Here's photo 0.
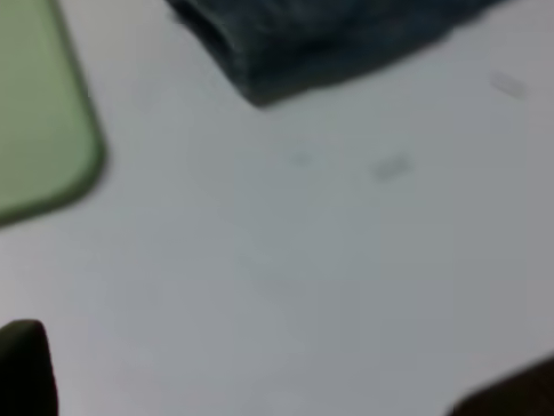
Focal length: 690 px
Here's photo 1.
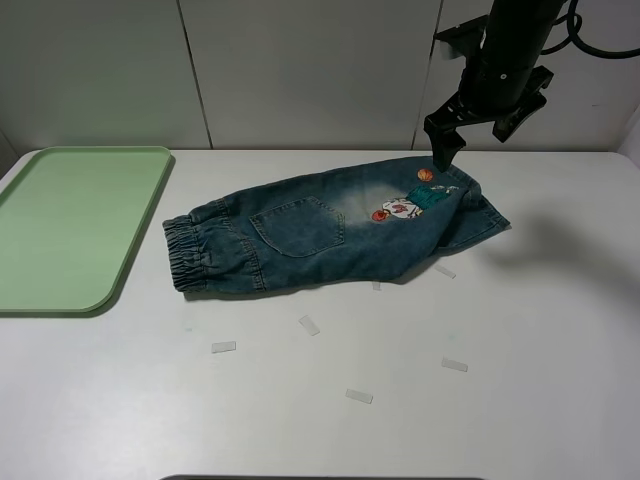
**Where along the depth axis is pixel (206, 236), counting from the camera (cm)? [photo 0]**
Around 39.9 centimetres.

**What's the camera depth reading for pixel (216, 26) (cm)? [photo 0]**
Around 40.5 centimetres.

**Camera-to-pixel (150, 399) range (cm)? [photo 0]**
Around 35.0 centimetres.

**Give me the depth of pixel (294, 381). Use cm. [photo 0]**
Around 36.0 centimetres.

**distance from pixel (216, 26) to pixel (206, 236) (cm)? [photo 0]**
Around 12.2 centimetres.

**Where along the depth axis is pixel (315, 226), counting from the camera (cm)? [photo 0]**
Around 40.7 centimetres.

